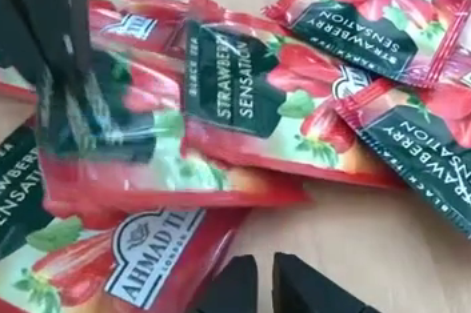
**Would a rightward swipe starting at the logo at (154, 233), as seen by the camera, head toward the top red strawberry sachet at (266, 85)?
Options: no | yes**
yes

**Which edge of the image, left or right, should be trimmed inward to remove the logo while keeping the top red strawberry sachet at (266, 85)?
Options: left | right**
left

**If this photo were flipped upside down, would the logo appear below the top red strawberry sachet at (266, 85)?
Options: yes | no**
no

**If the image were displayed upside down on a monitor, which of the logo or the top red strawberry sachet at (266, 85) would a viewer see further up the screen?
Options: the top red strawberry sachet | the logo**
the logo

